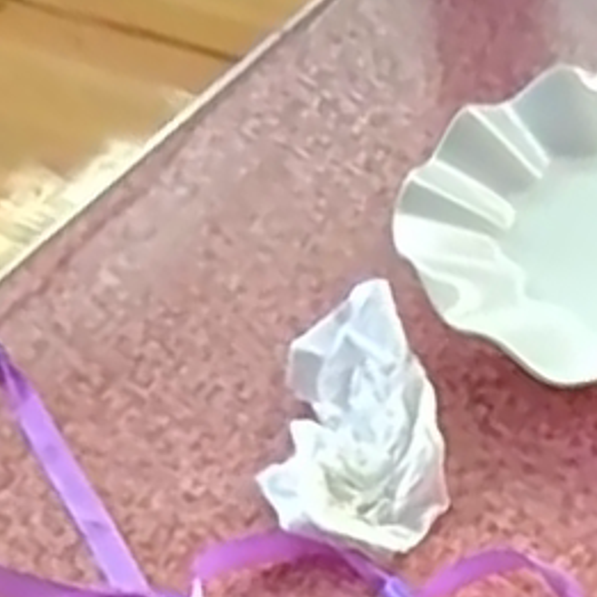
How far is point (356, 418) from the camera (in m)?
0.451
